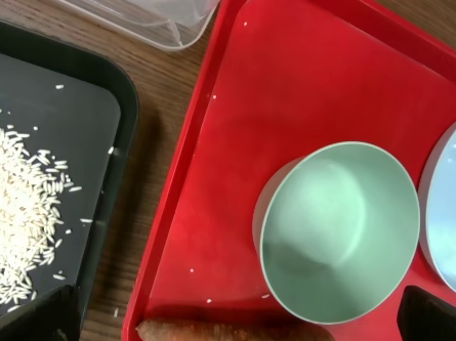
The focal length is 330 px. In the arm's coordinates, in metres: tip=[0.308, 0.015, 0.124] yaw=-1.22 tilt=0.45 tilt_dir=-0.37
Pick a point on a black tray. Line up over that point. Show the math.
Black tray: pixel (84, 114)
Where the gripper would land: (178, 211)
Offset right in the image ≈ -0.055 m
Offset up in the image ≈ 0.063 m
Image right, in the arm's axes = (cos(yaw), sin(yaw)) = (cos(-1.22), sin(-1.22)) = (0.344, -0.939)
Image up, in the arm's axes = (-sin(yaw), cos(yaw)) = (0.939, 0.344)
Move = offset right × image right + offset up × image up = -0.055 × (0.344, -0.939) + 0.063 × (0.939, 0.344) = (0.040, 0.073) m
New position = tip + move = (0.308, 0.015) + (0.040, 0.073) = (0.348, 0.088) m
Distance to move = √(0.040² + 0.073²) = 0.083 m
Already lined up (within 0.02 m)? 0.083 ≥ 0.02, so no
